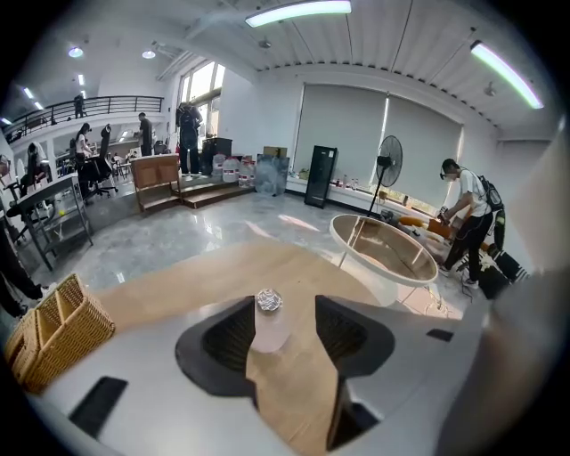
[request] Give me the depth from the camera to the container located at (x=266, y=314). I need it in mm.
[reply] approximately 249 mm
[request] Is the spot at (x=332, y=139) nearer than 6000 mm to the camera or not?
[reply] yes
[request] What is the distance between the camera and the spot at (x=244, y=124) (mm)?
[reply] approximately 3033 mm
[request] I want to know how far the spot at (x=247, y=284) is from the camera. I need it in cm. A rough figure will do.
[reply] approximately 31 cm
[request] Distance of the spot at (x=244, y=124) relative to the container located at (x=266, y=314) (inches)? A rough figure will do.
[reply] approximately 167 in
